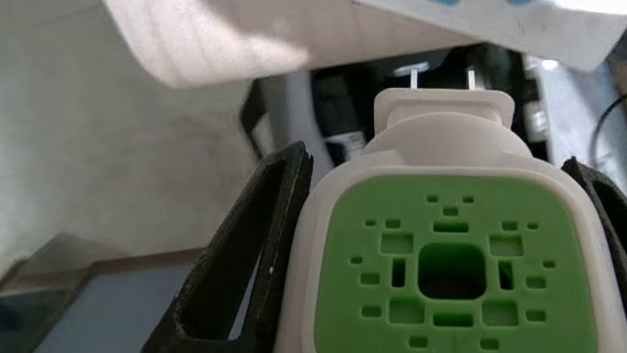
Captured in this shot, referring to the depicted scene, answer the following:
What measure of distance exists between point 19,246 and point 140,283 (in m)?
0.45

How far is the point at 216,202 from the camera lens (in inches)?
55.85

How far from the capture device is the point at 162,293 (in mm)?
1467

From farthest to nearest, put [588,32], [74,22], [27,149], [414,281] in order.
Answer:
[27,149] → [74,22] → [588,32] → [414,281]

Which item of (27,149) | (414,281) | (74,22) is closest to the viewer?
(414,281)

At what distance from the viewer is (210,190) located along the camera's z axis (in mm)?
1397

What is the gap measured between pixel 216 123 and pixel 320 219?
1.21 metres

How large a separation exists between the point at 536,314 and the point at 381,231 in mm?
25

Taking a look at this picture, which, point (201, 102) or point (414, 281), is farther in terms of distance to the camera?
point (201, 102)

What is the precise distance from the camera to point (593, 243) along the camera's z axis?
0.08m

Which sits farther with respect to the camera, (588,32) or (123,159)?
(123,159)

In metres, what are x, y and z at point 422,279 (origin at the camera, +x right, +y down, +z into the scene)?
(0.017, 0.015, 0.086)

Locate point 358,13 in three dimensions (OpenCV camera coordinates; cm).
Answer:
(1.8, -6.2, 22.3)

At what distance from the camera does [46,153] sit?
1479 mm

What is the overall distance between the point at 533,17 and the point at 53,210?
1.61m

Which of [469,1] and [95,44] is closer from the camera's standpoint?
[469,1]

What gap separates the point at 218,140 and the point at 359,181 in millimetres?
1223

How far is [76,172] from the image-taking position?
4.887 ft

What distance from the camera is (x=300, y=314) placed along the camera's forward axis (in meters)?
0.08

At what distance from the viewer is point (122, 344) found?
1.38 meters

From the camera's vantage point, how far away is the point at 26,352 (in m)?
1.51

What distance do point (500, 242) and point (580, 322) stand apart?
16 mm

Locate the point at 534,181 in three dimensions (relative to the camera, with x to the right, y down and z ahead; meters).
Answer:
(0.036, 0.001, 0.089)
